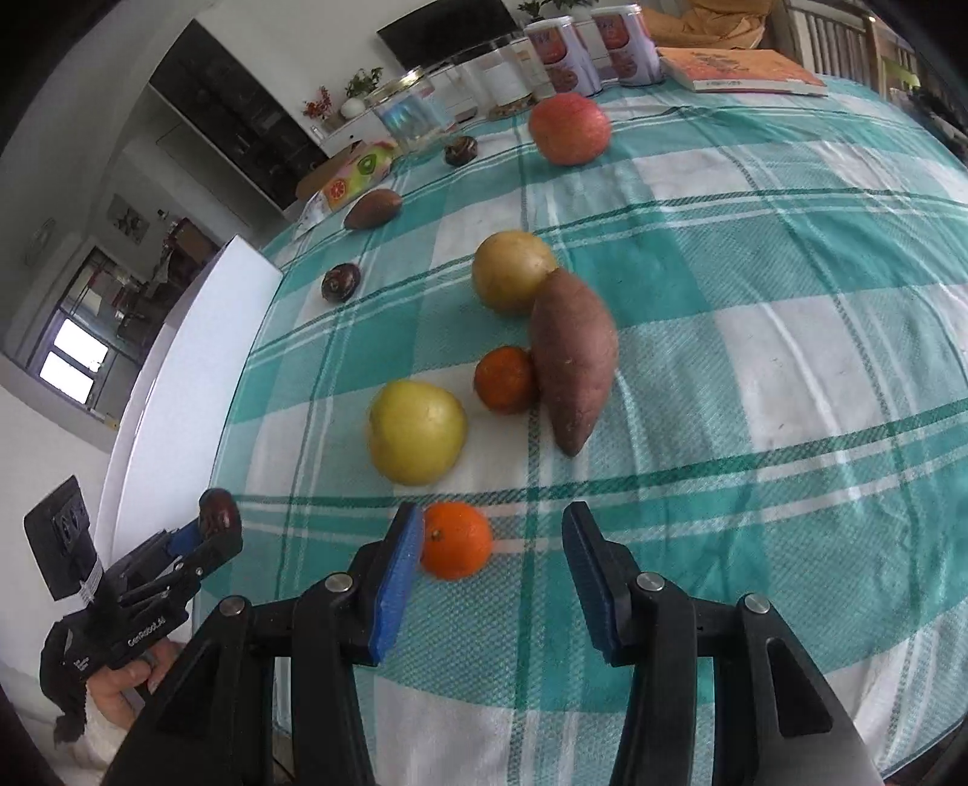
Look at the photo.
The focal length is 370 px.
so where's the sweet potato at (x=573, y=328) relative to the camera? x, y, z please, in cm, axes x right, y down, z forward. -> (3.5, -3.6, 14.9)
